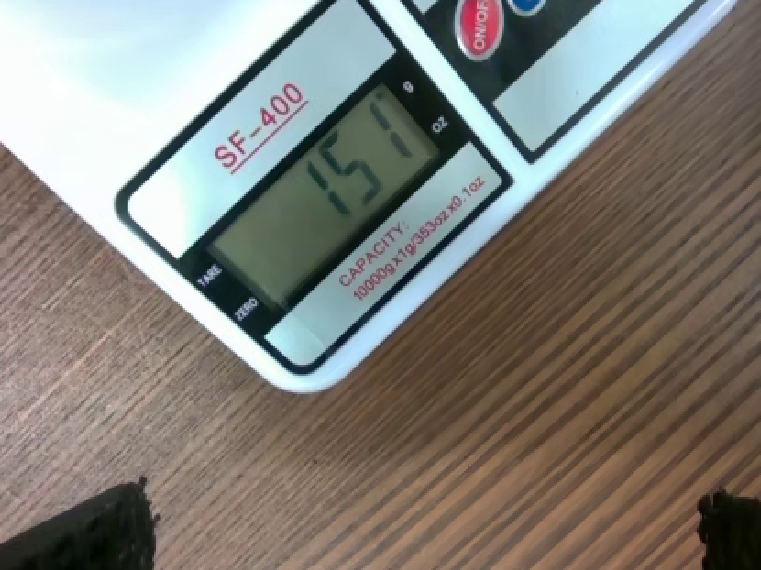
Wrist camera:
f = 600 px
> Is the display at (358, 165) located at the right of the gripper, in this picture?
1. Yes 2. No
2
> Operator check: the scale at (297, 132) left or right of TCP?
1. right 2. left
2
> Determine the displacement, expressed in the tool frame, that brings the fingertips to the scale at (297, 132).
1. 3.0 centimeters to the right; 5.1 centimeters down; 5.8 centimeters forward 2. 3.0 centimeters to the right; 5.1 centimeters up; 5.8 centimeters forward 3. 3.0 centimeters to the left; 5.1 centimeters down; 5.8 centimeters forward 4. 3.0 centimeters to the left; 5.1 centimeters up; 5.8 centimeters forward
4
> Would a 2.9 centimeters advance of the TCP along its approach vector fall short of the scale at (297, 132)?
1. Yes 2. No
1
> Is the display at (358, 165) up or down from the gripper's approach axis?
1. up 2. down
1
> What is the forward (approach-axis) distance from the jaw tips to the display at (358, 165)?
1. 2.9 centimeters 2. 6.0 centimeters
2
